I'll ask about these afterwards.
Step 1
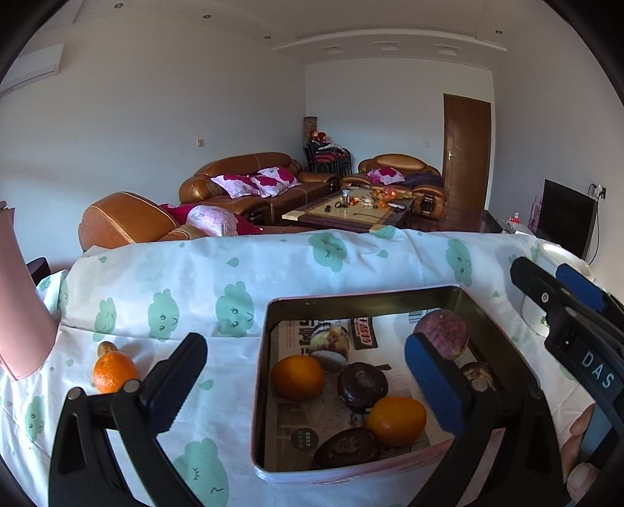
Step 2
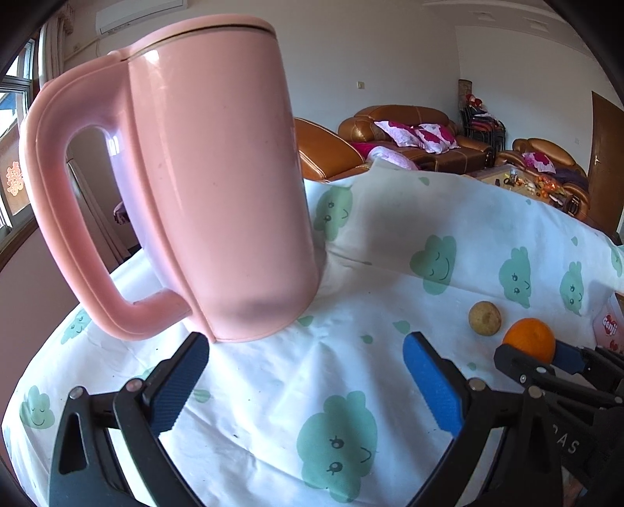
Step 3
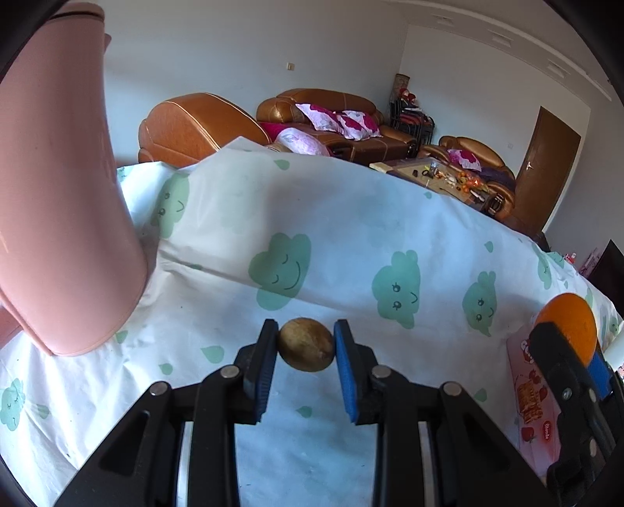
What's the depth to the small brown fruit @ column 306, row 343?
0.10 metres.
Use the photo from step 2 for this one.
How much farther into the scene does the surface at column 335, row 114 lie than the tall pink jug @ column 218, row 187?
2.00 metres.
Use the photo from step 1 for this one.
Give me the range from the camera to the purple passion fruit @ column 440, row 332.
0.16 metres.
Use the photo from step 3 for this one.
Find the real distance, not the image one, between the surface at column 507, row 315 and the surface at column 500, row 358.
0.05 metres.
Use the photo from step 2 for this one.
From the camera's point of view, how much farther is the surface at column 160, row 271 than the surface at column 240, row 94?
0.04 metres.
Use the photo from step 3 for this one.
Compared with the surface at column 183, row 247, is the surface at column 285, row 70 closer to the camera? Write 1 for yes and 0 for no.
0
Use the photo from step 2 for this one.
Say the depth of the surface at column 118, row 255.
1.56 metres.
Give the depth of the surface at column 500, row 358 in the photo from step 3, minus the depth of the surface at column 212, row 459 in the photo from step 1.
0.03 metres.
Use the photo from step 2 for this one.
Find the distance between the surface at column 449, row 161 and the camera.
1.82 metres.
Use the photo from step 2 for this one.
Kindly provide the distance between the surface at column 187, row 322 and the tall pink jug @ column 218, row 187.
0.11 metres.
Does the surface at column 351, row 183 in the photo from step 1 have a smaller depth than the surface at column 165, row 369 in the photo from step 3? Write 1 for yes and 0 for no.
0
